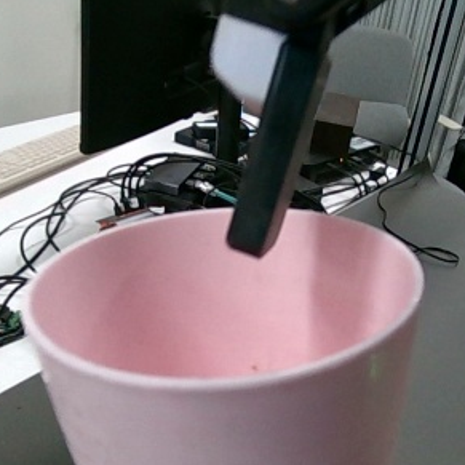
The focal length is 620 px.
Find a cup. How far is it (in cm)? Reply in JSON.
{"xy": [226, 385], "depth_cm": 8.3}
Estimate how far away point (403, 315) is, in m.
0.095
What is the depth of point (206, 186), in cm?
106.2
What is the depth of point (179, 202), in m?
1.037
